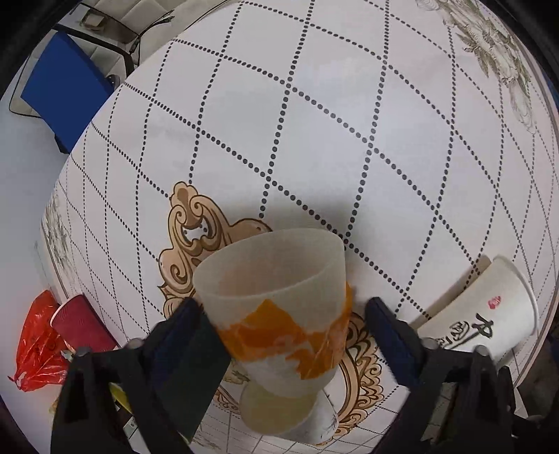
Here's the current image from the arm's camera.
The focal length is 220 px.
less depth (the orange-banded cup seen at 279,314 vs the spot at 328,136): The orange-banded cup seen at 279,314
